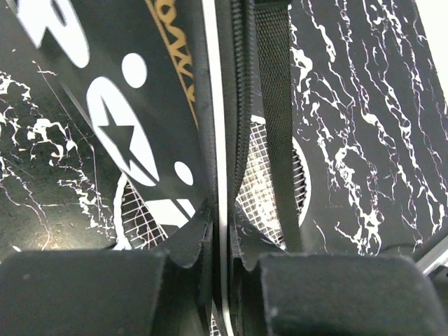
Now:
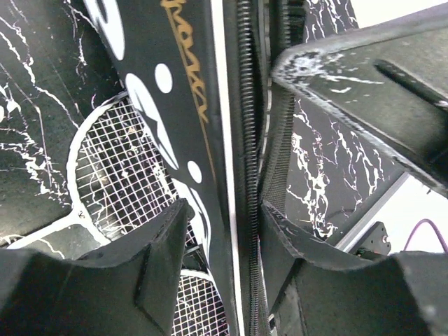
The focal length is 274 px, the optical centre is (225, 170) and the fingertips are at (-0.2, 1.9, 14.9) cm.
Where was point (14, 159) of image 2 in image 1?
[69, 195]
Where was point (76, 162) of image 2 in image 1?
[122, 197]
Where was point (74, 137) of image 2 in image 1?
[121, 174]
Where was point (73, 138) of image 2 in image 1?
[121, 175]
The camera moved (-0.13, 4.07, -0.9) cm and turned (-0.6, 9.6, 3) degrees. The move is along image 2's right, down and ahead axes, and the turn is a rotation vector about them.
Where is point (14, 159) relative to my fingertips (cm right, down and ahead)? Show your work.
In image 1: (69, 195)
Lens distortion: small
With the camera's turn undone = (69, 195) rotated by (0.6, -9.6, -3) degrees = (3, 205)
Shift in y = 205 - 159 = 46 px
Pixels from centre = 205 - 170 = 35 px
Depth = (focal length * move down - pixels from centre * move ahead) / shift = (274 * 4.07 - 35 * (-0.9)) / 46 = (1115.18 - (-31.5)) / 46 = 1146.68 / 46 = 24.9 cm
Right of the camera: about -19.4 cm
Down from the camera: about -1.0 cm
From the fingertips = (right, down, depth) - fingertips = (-19.4, -1.0, 24.9) - (-0.2, 1.9, 14.9) = (-19.2, -2.9, 10.0) cm
Between the fingers? no
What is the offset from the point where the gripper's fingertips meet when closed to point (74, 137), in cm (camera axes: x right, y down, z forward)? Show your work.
In image 1: (121, 174)
Lens distortion: small
With the camera's turn undone = (121, 174) rotated by (0.6, -9.6, -3) degrees = (65, 179)
Shift in y = 179 - 137 = 42 px
Pixels from centre = 179 - 170 = 9 px
Depth = (focal length * move down - pixels from centre * move ahead) / shift = (274 * 4.07 - 9 * (-0.9)) / 42 = (1115.18 - (-8.1)) / 42 = 1123.28 / 42 = 26.7 cm
Right of the camera = (x - centre x) * depth / focal length = (74 - 225) * 26.7 / 274 = -14.7 cm
Down from the camera = (y - centre y) * depth / focal length = (137 - 170) * 26.7 / 274 = -3.2 cm
From the fingertips = (right, down, depth) - fingertips = (-14.7, -3.2, 26.7) - (-0.2, 1.9, 14.9) = (-14.5, -5.1, 11.8) cm
Between the fingers? no
